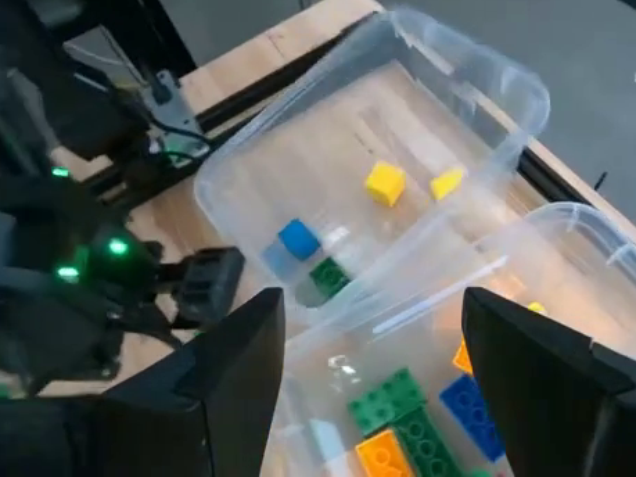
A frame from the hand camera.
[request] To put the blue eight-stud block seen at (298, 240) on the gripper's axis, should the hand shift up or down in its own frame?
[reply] down
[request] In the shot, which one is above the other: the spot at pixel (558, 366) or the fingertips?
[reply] the fingertips
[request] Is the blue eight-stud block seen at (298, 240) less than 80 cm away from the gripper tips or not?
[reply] yes
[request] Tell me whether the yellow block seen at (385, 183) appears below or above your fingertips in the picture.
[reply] above
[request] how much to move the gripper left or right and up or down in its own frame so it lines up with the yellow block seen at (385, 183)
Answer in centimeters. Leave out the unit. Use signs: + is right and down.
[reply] [4.2, 7.2]
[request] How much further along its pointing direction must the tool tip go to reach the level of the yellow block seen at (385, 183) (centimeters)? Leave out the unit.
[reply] 38.3
